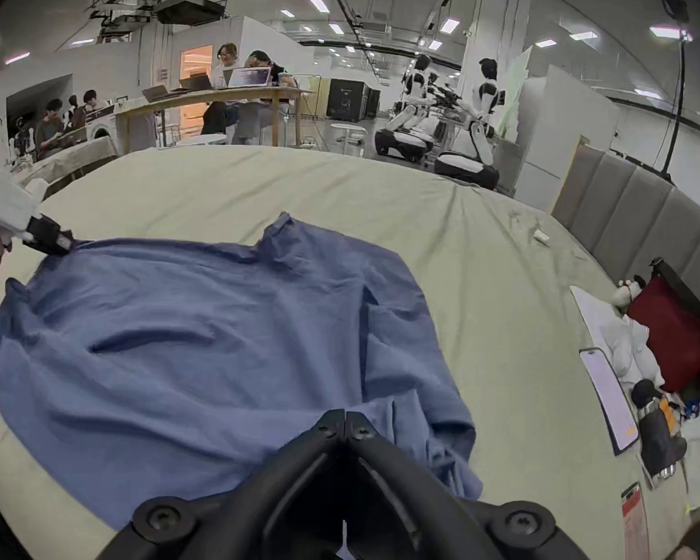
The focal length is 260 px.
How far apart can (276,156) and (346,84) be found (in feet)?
24.295

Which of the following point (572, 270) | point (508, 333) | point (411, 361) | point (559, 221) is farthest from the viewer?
point (559, 221)

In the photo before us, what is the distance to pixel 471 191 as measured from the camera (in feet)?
2.555

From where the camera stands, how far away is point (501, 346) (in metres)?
0.260

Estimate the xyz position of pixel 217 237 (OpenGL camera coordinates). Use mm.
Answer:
(-196, 65, -350)

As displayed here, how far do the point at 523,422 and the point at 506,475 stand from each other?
6.0 centimetres

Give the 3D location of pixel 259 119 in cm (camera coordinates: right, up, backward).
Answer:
(-83.9, 152.9, -206.1)

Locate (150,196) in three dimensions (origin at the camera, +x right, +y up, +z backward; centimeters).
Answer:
(-45.1, 19.9, -46.0)

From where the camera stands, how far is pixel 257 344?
0.703ft

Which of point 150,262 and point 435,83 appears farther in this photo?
point 435,83

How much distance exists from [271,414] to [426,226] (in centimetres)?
41.9

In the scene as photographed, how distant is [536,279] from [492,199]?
0.475 metres

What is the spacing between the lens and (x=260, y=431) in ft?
0.464

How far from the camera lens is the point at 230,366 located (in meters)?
0.194

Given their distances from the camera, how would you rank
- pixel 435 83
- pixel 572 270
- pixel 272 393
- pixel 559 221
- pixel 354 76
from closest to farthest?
pixel 272 393, pixel 572 270, pixel 559 221, pixel 435 83, pixel 354 76

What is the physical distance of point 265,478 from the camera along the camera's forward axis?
0.057 metres

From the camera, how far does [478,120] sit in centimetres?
209.4

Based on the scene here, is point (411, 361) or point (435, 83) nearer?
point (411, 361)

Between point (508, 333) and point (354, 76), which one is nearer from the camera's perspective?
point (508, 333)

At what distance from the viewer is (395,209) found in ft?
1.682

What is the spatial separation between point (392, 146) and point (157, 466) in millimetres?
3637

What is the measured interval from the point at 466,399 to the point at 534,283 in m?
0.301

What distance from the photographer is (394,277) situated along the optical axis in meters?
0.302
